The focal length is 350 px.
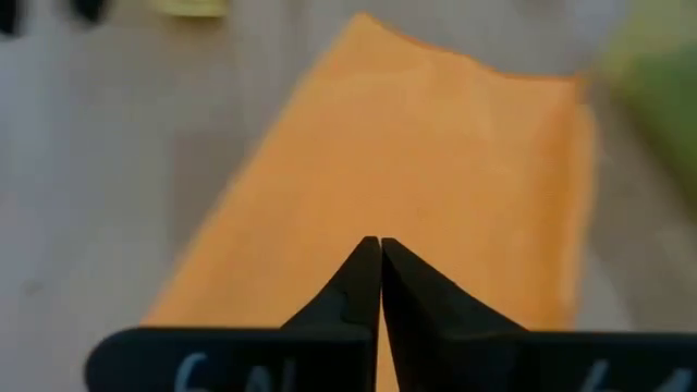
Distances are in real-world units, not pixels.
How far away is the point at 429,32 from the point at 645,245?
0.707ft

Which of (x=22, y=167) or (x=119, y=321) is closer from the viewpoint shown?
(x=119, y=321)

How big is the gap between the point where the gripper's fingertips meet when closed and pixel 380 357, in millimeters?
89

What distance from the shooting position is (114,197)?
20.4cm

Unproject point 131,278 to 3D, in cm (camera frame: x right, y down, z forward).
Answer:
(-11.4, 4.3, 18.5)

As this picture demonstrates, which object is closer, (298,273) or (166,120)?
(298,273)

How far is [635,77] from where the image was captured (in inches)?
9.70

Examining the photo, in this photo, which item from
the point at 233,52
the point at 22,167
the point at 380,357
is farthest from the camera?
the point at 233,52

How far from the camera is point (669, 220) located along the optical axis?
0.740ft

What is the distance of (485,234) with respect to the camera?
0.211 m

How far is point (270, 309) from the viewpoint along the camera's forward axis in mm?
182

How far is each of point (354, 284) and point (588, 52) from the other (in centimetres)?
32.8

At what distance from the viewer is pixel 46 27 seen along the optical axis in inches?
10.26

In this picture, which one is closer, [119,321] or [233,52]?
[119,321]

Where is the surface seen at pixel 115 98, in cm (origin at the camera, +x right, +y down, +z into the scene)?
(-15.7, -6.5, 23.6)

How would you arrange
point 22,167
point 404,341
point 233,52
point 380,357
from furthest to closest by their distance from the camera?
point 233,52, point 22,167, point 380,357, point 404,341

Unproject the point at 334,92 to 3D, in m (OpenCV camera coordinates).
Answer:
(-0.010, -0.074, 0.253)

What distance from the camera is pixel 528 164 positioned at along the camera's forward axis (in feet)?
0.778

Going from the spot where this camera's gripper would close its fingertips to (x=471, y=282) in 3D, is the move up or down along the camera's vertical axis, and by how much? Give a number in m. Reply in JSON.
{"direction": "down", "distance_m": 0.030}

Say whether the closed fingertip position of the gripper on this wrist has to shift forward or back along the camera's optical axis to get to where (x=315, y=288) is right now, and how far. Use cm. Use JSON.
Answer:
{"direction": "forward", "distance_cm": 8.0}

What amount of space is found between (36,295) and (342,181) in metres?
0.171

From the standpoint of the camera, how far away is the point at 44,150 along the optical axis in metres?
0.214

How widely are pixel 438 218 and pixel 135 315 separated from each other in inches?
6.77

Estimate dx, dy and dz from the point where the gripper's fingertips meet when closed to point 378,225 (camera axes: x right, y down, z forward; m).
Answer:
(0.007, -0.001, 0.099)

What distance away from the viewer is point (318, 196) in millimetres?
214

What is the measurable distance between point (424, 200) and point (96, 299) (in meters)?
0.186
